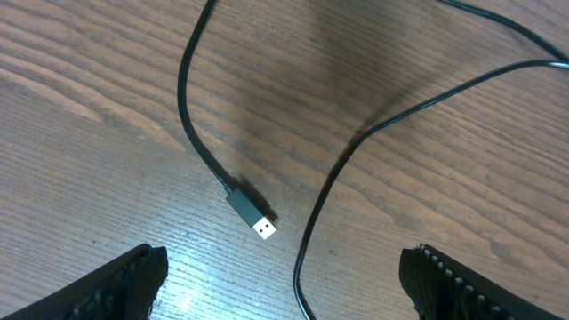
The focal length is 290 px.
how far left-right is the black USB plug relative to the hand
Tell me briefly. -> It's 3.1 cm to the left.
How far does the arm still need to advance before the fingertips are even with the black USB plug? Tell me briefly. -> Approximately 9.5 cm.
